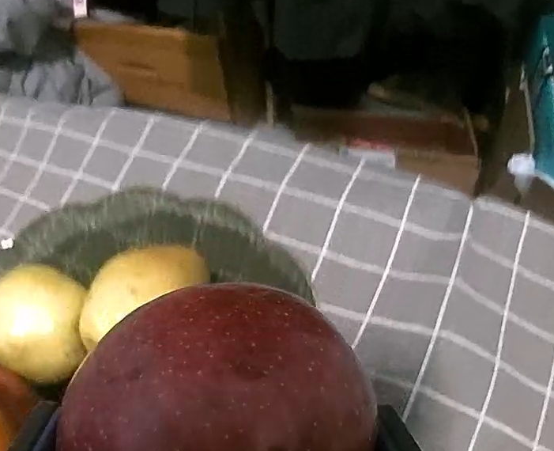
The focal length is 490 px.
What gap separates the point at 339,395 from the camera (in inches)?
3.58

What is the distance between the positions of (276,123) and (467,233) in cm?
66.7

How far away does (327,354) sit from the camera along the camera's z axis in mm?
95

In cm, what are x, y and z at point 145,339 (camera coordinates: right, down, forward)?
(-2.5, 2.2, 9.0)

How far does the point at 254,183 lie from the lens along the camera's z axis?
0.325 m

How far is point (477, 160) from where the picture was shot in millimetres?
623

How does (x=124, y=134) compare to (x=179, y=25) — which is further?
(x=179, y=25)

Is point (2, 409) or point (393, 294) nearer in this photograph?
point (2, 409)

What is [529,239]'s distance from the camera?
0.276m

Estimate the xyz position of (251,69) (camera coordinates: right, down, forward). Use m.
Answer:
(-0.039, -0.274, 0.825)

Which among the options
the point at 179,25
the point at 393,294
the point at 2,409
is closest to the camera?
the point at 2,409

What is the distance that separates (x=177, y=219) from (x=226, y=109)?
58.2 cm

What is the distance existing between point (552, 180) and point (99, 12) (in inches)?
32.82

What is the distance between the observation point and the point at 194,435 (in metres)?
0.076

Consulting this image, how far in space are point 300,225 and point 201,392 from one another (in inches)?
8.98

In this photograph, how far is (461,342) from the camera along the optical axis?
0.787ft

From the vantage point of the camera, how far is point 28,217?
1.140 feet

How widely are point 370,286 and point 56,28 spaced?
81.6 centimetres

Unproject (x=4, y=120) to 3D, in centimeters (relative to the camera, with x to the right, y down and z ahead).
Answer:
(-24.8, -10.5, 39.5)

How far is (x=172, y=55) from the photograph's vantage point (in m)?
0.785

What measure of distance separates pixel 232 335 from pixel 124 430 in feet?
0.088

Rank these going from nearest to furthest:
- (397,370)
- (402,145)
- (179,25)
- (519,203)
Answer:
(397,370)
(519,203)
(402,145)
(179,25)

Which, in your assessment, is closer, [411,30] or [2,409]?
[2,409]
